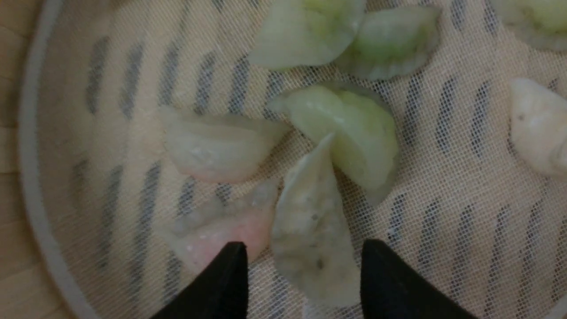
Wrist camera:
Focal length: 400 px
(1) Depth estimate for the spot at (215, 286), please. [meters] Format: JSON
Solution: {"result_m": 0.085}
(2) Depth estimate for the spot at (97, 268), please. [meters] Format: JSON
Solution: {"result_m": 0.157}
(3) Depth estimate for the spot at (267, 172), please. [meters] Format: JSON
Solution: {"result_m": 0.153}
